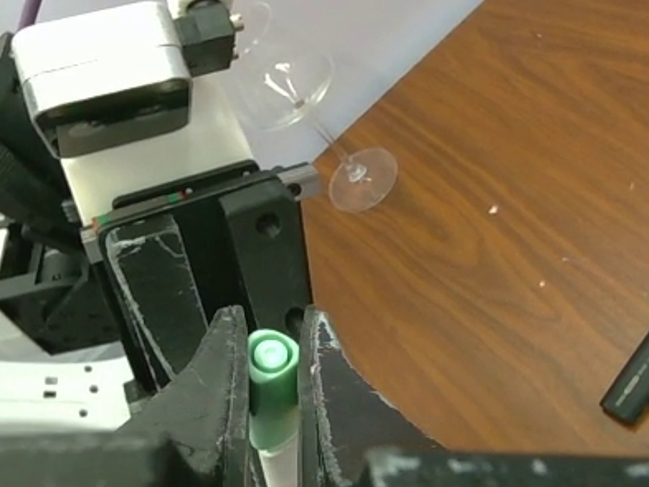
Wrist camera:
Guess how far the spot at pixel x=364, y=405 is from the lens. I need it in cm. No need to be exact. 9
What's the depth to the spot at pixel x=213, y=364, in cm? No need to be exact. 11
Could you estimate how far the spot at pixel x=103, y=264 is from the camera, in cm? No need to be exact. 21
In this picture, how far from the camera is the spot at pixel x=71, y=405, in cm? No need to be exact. 43
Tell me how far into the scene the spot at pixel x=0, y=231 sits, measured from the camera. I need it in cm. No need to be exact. 33
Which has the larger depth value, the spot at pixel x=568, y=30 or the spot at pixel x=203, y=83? spot at pixel x=568, y=30
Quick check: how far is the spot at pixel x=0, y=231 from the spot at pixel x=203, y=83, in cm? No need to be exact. 19
